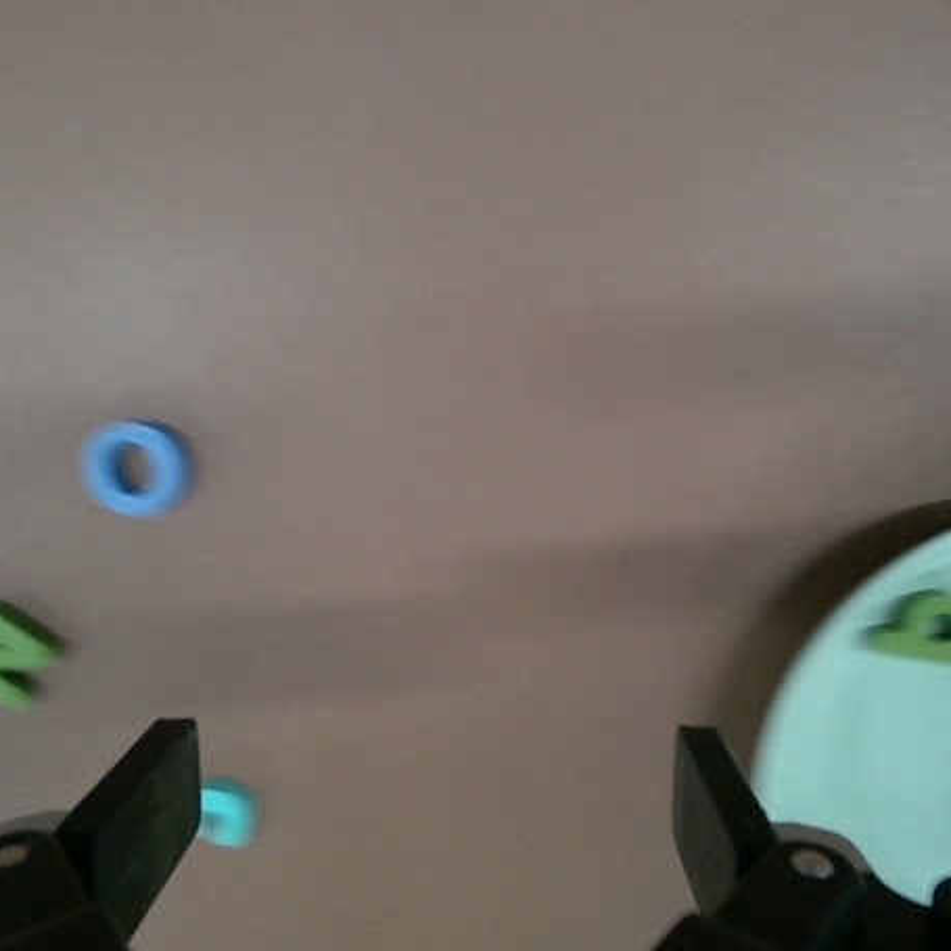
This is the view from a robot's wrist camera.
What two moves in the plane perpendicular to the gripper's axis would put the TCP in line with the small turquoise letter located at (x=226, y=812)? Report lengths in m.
0.084 m left; 0.076 m down
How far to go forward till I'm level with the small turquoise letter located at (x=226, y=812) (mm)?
About 119 mm
